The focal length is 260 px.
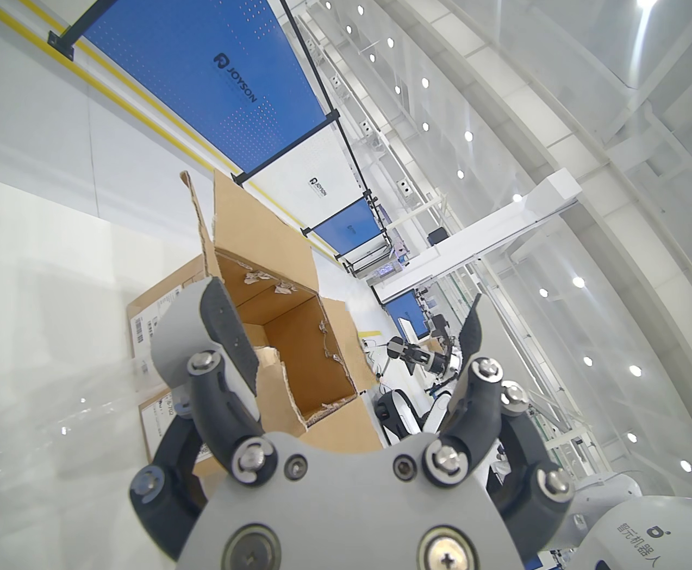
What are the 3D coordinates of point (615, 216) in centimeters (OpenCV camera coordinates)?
(498.1, -126.7, 439.1)

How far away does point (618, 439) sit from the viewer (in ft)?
18.11

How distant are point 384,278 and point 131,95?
5.46 m

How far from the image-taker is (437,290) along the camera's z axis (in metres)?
7.19

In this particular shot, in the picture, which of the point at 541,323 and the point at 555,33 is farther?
the point at 541,323

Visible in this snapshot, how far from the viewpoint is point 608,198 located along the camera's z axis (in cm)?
443.6

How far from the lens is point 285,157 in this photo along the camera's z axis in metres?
2.51

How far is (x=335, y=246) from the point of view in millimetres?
4511

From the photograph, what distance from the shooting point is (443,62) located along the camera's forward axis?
5730 millimetres

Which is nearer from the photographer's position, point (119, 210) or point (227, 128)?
point (119, 210)

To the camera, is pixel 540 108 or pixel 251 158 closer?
pixel 251 158

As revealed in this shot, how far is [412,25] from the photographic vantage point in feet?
18.86

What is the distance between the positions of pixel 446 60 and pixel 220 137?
6.29m

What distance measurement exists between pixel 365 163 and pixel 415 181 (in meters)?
1.50

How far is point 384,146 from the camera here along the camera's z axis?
6.64 m

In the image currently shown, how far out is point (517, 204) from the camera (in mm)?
5259

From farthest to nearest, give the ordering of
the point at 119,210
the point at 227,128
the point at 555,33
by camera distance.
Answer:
the point at 555,33 > the point at 227,128 > the point at 119,210

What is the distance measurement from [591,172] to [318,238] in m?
5.30

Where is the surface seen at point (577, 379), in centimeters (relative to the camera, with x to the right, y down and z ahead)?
(578.8, 238.7, 607.8)

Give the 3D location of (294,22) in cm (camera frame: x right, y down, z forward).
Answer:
(-33.8, -168.5, 157.5)

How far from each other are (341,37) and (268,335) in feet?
28.10

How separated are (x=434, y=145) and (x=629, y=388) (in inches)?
292.79

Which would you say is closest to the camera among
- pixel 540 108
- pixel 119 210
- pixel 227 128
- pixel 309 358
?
pixel 309 358
